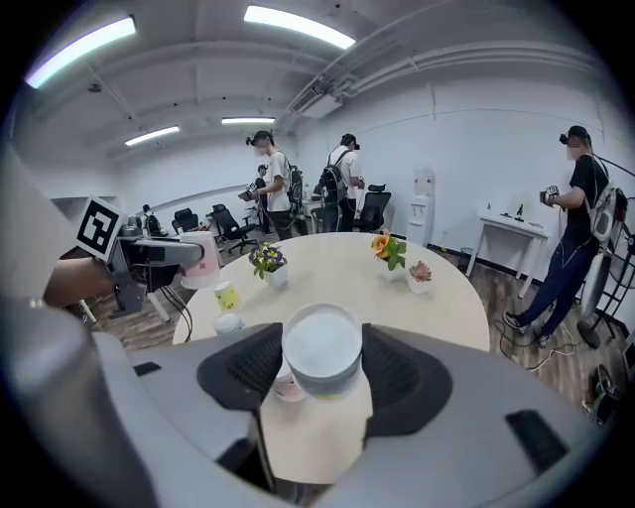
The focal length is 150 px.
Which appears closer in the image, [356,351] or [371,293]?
[356,351]

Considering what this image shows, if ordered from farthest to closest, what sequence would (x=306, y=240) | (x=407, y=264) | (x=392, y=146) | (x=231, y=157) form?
1. (x=231, y=157)
2. (x=392, y=146)
3. (x=306, y=240)
4. (x=407, y=264)

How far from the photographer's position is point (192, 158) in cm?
298.6

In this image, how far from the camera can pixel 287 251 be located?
0.756 m

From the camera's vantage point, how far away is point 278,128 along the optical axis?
3.812m

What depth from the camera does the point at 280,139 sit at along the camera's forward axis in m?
4.117

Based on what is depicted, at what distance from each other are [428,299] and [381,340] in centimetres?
37.8

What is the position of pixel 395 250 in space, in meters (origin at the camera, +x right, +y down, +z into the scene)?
(0.202, -0.003, 0.390)

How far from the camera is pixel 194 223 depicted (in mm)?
2372

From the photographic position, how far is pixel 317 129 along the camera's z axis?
346.6cm

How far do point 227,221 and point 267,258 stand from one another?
3.329 metres

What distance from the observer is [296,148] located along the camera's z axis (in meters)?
4.483

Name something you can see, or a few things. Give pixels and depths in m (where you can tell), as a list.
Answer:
- small pink cup [287, 388]
- pale cup [322, 352]: 0.083 m

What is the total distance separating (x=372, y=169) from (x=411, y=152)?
32.07 inches

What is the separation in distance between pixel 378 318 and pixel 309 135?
5037 mm

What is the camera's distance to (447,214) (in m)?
1.804

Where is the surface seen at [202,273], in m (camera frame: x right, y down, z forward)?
(-0.183, 0.033, 0.196)
